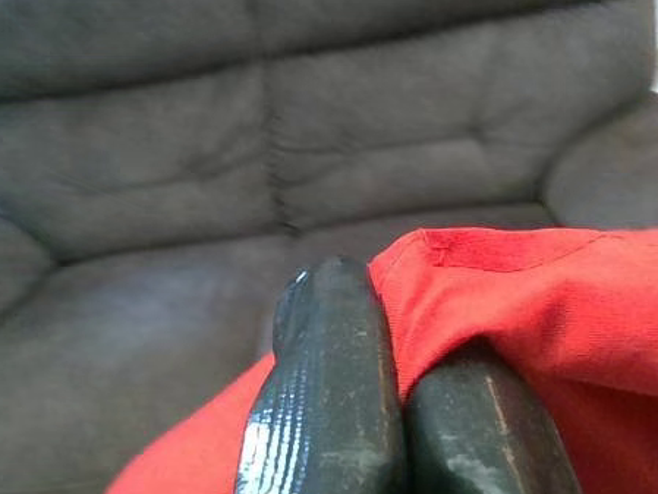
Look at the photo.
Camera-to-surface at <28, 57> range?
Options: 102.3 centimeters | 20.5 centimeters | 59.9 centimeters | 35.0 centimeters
102.3 centimeters
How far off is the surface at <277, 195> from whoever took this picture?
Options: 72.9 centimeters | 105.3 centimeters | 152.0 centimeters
105.3 centimeters
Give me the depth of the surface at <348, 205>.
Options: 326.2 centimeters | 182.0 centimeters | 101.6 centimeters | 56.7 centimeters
101.6 centimeters
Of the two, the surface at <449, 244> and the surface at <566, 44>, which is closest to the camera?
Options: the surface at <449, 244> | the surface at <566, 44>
the surface at <449, 244>
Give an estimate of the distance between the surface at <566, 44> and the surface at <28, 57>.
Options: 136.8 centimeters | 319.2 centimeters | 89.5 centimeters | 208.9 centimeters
89.5 centimeters
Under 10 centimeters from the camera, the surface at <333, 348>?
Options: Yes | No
Yes
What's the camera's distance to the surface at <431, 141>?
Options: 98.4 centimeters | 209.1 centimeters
98.4 centimeters
